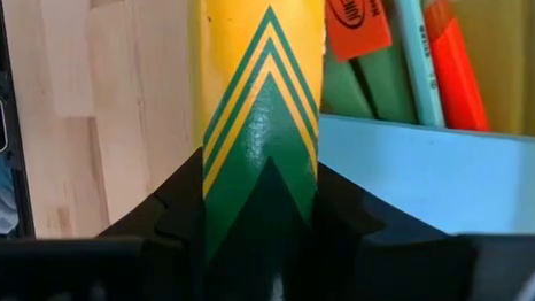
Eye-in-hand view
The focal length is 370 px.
If my eyes are on the orange-red marker located at <456, 62> and I'm where the camera is, should I glance right or left to spot the orange eraser located at <349, 5>?
A. right
B. left
Answer:
B
Once the picture is rotated 180 degrees, which would have the smaller top-origin y pixel value, the orange-red marker located at <456, 62> or the teal notepad located at <439, 166>?
A. the teal notepad
B. the orange-red marker
Answer:
A
Which of the orange eraser located at <349, 5> or the teal notepad located at <439, 166> sits with a smaller gap to the image's upper border?
A. the orange eraser
B. the teal notepad
Answer:
A
Would a coin placed midway between the orange eraser located at <349, 5> and the orange-red marker located at <456, 62> be on the left of the orange-red marker located at <456, 62> in the photo?
A. no
B. yes
Answer:
B
To look directly at the teal notepad located at <439, 166>, should a person facing the camera head-on turn left or right?
A. right
B. left
Answer:
B
